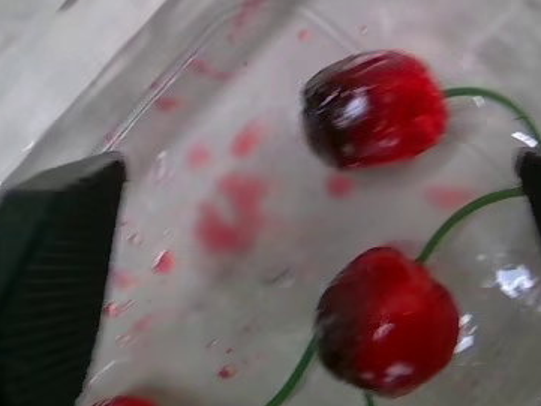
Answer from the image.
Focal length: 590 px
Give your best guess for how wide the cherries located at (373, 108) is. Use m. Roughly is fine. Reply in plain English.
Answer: The width of the cherries located at (373, 108) is 0.03 m.
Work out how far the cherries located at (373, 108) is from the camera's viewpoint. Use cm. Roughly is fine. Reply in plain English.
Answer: From the viewpoint of this photo, the cherries located at (373, 108) is 12 cm away.
